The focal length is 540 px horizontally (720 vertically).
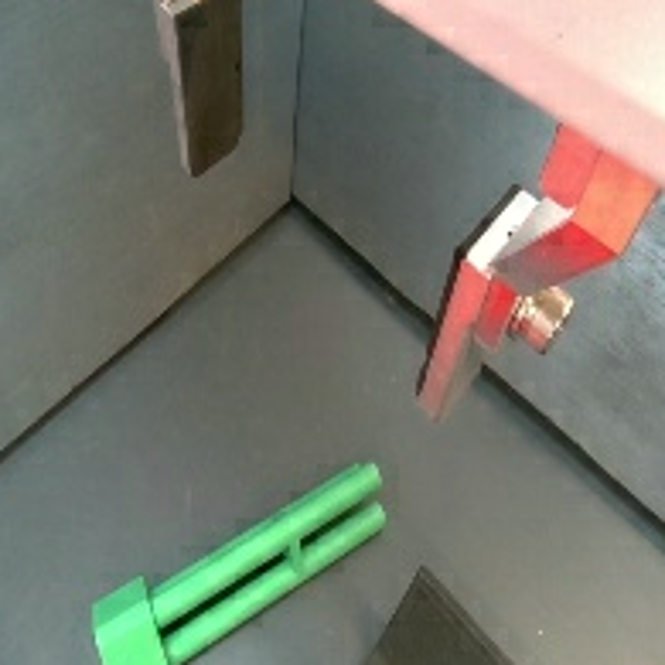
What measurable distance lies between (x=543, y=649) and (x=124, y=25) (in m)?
0.362

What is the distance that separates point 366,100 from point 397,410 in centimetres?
16.8

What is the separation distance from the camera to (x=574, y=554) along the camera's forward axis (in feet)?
0.987

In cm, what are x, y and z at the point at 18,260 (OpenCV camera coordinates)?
(-18.4, -3.2, 29.6)

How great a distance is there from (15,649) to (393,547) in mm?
201

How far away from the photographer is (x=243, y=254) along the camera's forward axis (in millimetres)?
390

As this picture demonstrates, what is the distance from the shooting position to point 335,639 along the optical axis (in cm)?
26.8

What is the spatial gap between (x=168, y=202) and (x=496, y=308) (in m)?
0.284

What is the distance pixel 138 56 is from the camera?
33.7 centimetres

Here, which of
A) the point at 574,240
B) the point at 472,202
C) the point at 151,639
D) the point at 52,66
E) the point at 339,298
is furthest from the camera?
the point at 339,298

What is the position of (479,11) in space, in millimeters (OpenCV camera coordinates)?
(18, -30, 70)

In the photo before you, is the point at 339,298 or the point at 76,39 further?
the point at 339,298

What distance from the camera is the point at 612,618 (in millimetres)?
285

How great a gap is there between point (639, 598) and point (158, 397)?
28.2cm

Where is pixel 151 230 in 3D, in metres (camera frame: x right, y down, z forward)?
(-0.119, -0.051, 0.345)

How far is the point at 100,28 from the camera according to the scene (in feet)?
1.058

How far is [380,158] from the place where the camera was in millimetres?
381

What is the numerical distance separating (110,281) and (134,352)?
0.038 metres

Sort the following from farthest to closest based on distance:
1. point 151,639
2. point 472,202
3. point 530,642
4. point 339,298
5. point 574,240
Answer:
point 339,298, point 472,202, point 530,642, point 151,639, point 574,240

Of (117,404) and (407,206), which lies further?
(407,206)

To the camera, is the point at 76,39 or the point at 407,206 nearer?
the point at 76,39

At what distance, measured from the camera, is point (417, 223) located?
368 mm

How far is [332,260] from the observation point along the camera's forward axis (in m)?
0.394
